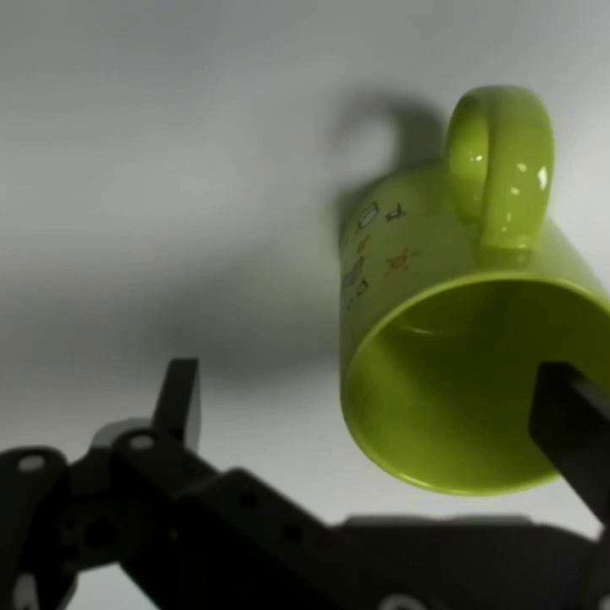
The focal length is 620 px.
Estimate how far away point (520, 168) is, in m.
0.168
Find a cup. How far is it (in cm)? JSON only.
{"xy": [474, 297], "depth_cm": 26.8}
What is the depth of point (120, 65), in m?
0.242
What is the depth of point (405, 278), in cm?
18.3
